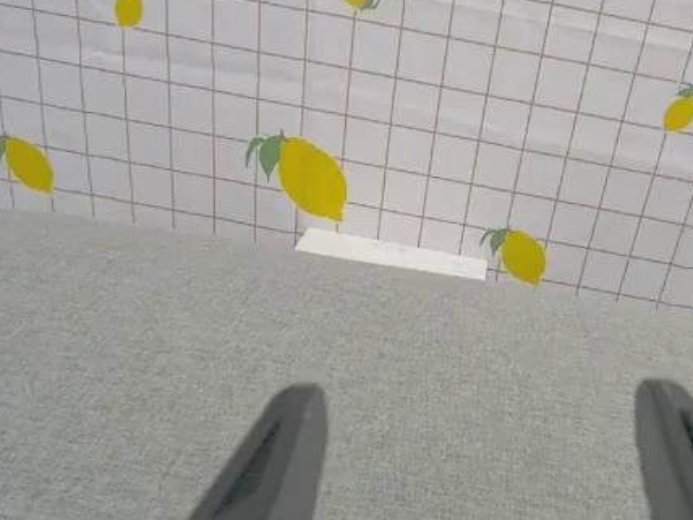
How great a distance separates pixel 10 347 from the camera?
1.039 feet

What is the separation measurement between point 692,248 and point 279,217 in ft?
1.565

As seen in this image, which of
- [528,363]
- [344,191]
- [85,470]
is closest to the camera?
[85,470]

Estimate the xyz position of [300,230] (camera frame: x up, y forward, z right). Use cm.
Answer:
(3.3, 95.4, -5.3)

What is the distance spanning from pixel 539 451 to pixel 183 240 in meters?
0.234

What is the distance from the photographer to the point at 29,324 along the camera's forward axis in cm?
33.3

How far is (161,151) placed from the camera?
0.954m

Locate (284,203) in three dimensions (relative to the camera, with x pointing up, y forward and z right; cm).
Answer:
(6.4, 94.8, -7.0)

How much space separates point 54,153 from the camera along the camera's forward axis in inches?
38.69

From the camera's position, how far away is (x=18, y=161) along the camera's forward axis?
999 mm

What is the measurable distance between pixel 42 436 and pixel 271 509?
21.0 centimetres

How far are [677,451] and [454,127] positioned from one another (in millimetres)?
804

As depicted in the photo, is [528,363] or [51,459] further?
[528,363]

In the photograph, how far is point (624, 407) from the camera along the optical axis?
11.93 inches

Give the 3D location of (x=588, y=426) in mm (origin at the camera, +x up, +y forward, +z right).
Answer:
(-63, 288, 91)

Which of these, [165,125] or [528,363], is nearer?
[528,363]

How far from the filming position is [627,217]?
0.867m

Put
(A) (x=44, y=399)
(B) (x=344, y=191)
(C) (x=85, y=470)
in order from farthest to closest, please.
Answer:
1. (B) (x=344, y=191)
2. (A) (x=44, y=399)
3. (C) (x=85, y=470)

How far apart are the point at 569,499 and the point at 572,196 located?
0.662 metres

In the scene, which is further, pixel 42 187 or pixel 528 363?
pixel 42 187

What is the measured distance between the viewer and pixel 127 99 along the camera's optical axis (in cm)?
93.4

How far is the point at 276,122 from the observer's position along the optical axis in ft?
2.982

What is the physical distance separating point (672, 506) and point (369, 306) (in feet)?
0.955
